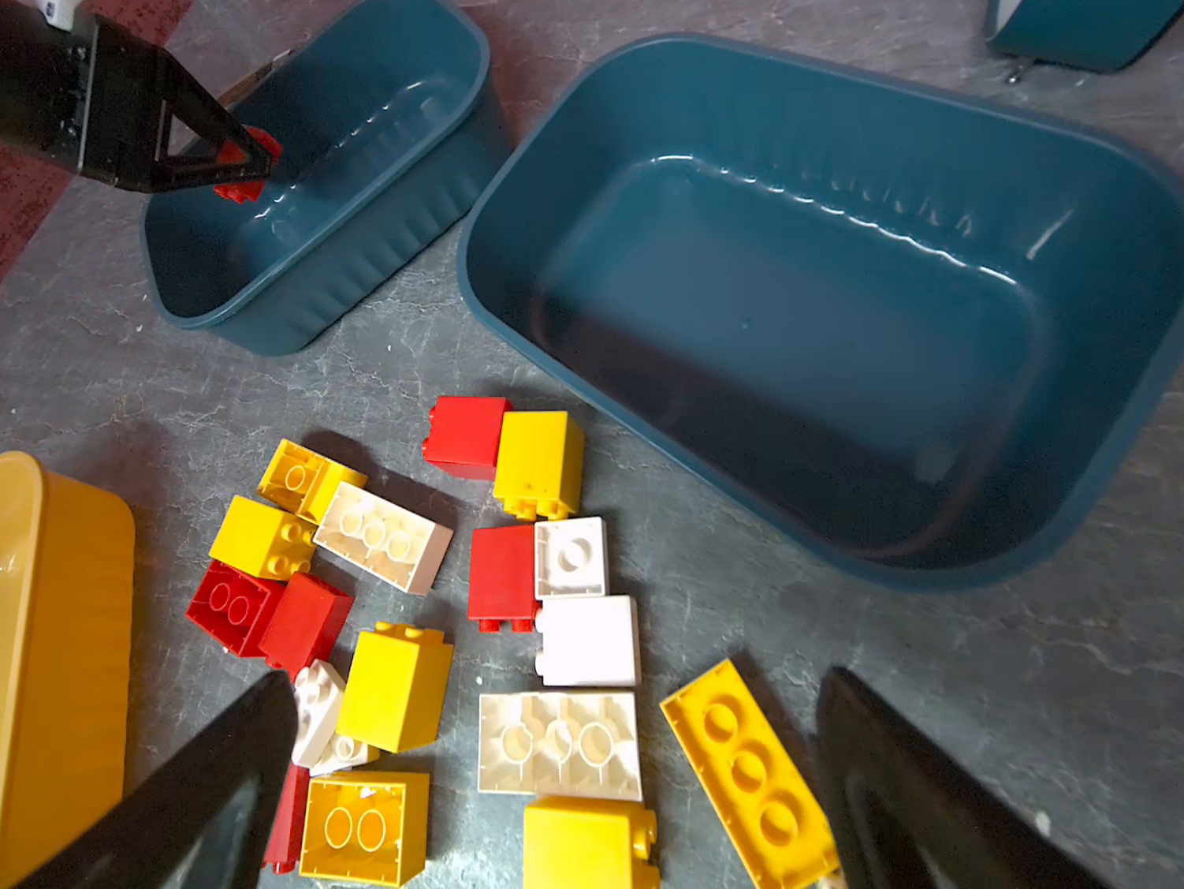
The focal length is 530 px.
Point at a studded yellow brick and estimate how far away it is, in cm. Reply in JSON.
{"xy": [263, 542], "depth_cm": 27.4}
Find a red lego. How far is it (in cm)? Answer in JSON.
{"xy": [463, 440], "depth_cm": 25.6}
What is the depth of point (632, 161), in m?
0.302
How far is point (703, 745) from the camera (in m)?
0.198
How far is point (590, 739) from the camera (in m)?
0.200
